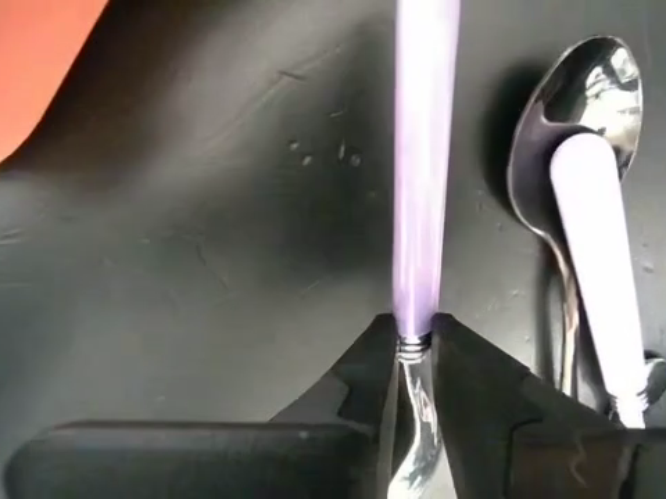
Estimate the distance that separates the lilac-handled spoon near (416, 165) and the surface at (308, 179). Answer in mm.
39 millimetres
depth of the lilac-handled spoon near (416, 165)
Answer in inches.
3.7 inches or so.
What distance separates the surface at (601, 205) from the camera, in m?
The camera is 0.114 metres from the surface at (601, 205).
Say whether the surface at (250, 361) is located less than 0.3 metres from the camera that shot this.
Yes
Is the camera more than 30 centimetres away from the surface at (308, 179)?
No
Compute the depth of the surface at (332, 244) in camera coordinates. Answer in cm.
13.0 centimetres or so.
